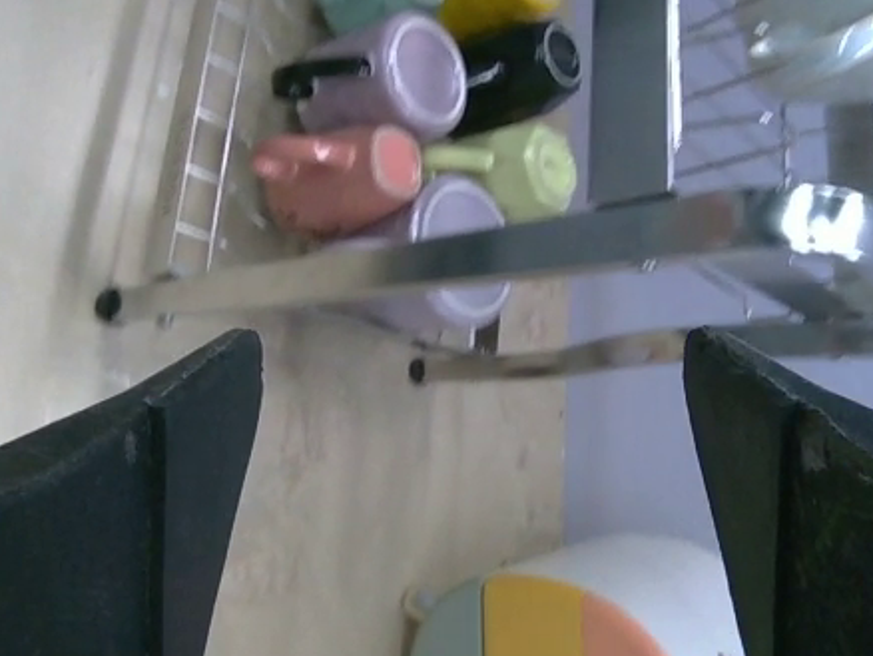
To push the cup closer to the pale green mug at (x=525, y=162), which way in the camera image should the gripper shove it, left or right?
Right.

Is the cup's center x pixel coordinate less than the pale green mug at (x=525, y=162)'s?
Yes.

